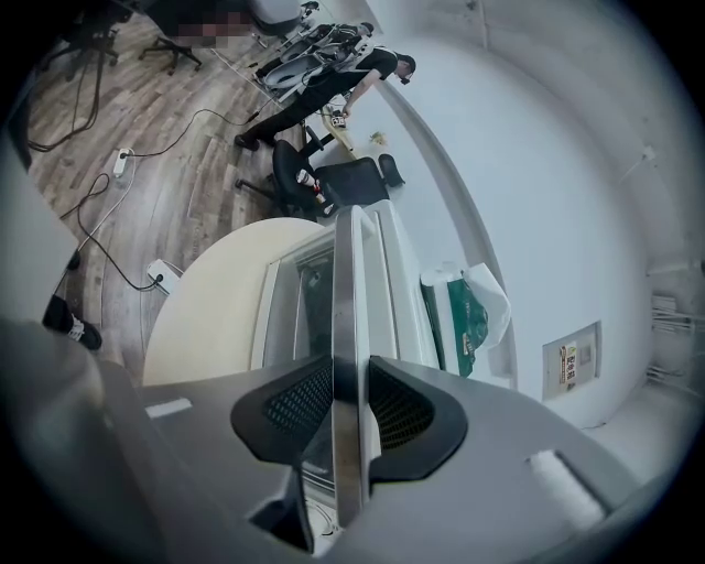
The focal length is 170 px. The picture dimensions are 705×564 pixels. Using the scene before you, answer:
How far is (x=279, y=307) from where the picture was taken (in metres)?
0.266

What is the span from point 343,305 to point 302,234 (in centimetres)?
38.8

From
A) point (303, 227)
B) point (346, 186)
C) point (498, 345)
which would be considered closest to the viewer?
point (303, 227)

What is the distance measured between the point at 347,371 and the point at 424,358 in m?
0.067

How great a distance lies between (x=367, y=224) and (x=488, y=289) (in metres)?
0.188

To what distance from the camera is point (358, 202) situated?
126.5cm

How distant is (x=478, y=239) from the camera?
3.283ft

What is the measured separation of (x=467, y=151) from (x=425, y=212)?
1.939 ft

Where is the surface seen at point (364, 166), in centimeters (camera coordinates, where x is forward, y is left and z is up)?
(130.6, -8.9, 97.7)

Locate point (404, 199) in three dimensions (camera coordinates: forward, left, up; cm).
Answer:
(126.1, -41.7, 63.8)

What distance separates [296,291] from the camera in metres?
0.271

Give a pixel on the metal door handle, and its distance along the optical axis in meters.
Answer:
(348, 297), 0.116 meters

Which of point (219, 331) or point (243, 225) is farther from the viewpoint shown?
point (243, 225)

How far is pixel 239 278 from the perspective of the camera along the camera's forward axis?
263 millimetres

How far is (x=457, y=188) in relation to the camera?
107.4cm

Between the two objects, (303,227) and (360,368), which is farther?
(303,227)

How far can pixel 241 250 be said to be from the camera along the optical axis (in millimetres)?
278

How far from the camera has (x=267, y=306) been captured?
268 mm
